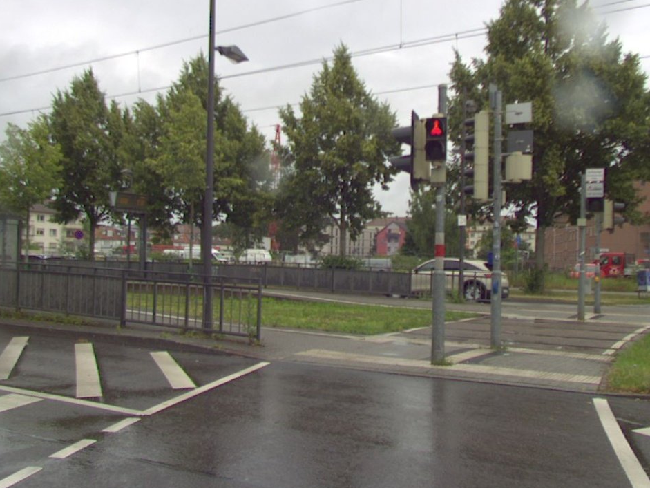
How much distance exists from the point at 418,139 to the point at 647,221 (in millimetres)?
26368

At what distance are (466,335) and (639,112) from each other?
19876mm

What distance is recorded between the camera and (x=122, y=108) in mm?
46890

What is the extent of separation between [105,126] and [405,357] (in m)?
40.0

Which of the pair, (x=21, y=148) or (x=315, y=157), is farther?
(x=315, y=157)

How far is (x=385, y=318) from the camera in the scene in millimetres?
15967

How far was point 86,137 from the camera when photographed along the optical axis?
43.2 meters

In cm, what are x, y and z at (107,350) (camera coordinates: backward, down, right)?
(-1023, 156, -329)

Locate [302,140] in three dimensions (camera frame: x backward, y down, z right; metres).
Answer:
(-34.58, -5.02, -1.15)

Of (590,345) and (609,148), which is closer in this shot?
(590,345)

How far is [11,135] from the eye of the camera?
30.7 meters

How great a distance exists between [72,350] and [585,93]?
24792 mm

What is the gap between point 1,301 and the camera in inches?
514

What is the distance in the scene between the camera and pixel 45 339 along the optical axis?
36.5 ft

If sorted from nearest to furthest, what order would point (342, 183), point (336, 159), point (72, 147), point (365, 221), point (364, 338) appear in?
point (364, 338), point (336, 159), point (342, 183), point (365, 221), point (72, 147)

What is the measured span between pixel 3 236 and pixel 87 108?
16.4m

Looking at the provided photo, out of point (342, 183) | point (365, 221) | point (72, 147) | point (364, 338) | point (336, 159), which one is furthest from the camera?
point (72, 147)

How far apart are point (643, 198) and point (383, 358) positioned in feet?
88.2

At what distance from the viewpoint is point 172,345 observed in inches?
389

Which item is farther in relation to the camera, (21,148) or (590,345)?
(21,148)

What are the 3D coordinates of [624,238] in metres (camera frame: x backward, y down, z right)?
(-81.93, -0.67, 34.57)

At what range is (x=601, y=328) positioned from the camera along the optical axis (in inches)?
593

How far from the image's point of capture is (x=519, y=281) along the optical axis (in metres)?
22.7
